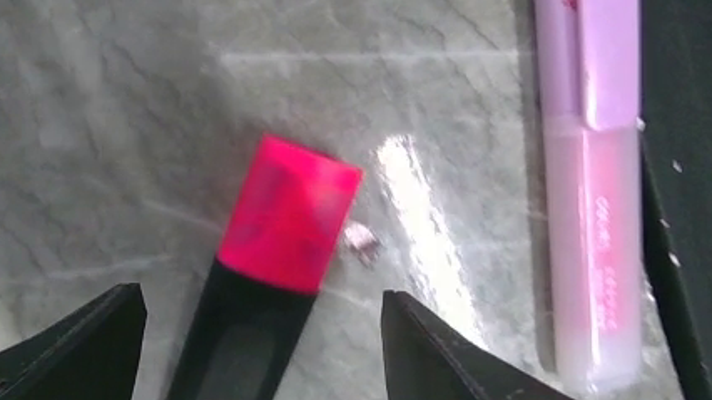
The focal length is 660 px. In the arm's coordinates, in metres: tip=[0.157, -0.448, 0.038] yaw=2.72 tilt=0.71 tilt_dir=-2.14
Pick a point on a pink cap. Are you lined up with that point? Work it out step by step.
Pink cap: at (289, 216)
Where the gripper would land if it went straight down: (258, 293)
Error right in the image ≈ 0.008 m
Error up in the image ≈ 0.019 m
Image right, in the arm's axes = (cos(yaw), sin(yaw)) = (cos(2.72), sin(2.72)) = (-0.912, 0.409)
Image up, in the arm's axes = (-sin(yaw), cos(yaw)) = (-0.409, -0.912)
Move = error right × image right + error up × image up = 0.008 × (-0.912, 0.409) + 0.019 × (-0.409, -0.912) = (-0.015, -0.014) m
Target = tip + move = (0.157, -0.448) + (-0.015, -0.014) = (0.142, -0.462) m
Distance to move = √((-0.015)² + (-0.014)²) = 0.021 m
Lined up (within 0.02 m)? 0.021 ≥ 0.02, so no
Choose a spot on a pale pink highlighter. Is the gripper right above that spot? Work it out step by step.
Pale pink highlighter: at (589, 188)
Where the gripper would land if it went straight down: (258, 293)
Error right in the image ≈ 0.084 m
Error up in the image ≈ 0.025 m
Image right, in the arm's axes = (cos(yaw), sin(yaw)) = (cos(2.72), sin(2.72)) = (-0.912, 0.409)
Image up, in the arm's axes = (-sin(yaw), cos(yaw)) = (-0.409, -0.912)
Move = error right × image right + error up × image up = 0.084 × (-0.912, 0.409) + 0.025 × (-0.409, -0.912) = (-0.087, 0.012) m
Target = tip + move = (0.157, -0.448) + (-0.087, 0.012) = (0.070, -0.436) m
Distance to move = √((-0.087)² + 0.012²) = 0.088 m
Lined up (within 0.02 m)? 0.088 ≥ 0.02, so no
